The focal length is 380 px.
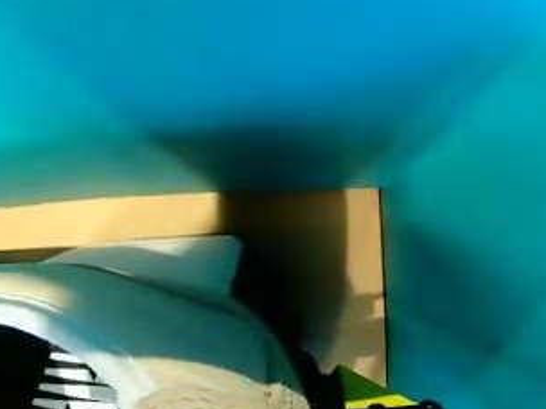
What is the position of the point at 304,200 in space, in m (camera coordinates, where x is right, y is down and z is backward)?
(0.012, -0.002, -0.147)

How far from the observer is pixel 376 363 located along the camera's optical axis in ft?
0.475

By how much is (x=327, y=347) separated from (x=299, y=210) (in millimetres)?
57

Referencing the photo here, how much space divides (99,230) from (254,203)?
0.064 metres

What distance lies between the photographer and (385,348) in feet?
0.478

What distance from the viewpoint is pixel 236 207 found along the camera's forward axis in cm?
14.6

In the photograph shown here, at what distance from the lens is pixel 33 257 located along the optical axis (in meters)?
0.138

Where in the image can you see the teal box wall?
(512, 201)

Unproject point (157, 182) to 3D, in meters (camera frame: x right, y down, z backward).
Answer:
(-0.039, -0.008, -0.124)

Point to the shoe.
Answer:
[65,382]

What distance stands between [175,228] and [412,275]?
0.090m

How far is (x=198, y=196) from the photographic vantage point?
0.475 ft

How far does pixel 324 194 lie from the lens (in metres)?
0.148

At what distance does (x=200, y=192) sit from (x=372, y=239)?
0.070m

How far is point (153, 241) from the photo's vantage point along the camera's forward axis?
137mm

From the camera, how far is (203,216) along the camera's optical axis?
145 mm
